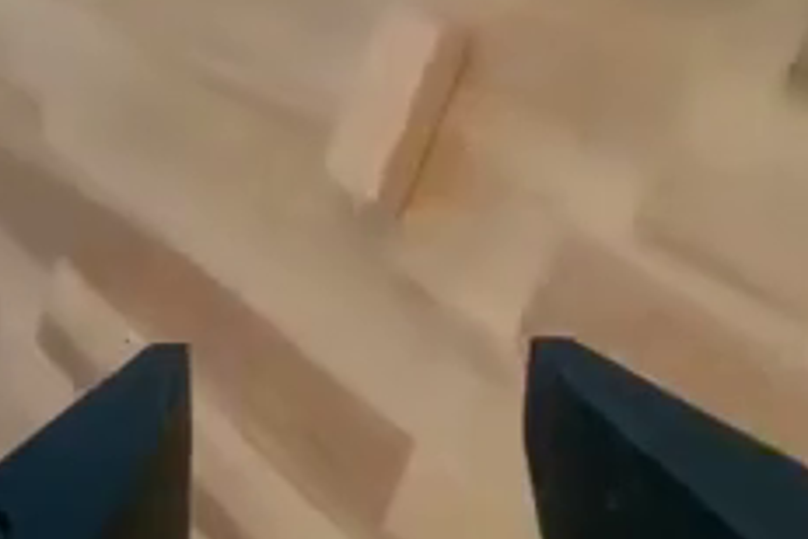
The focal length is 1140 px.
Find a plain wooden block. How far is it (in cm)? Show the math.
Location: (407, 78)
Edges: (356, 200), (430, 19)
Size in the image = √((430 − 356)² + (200 − 19)²) = 196 px
True size ≈ 6.1 cm
Distance from the camera = focal length × true size / size in the image = 1140 × 6.1 / 196 = 35.5 cm
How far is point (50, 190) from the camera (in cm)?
54.8
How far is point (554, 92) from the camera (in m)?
0.329
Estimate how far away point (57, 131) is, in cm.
54.8
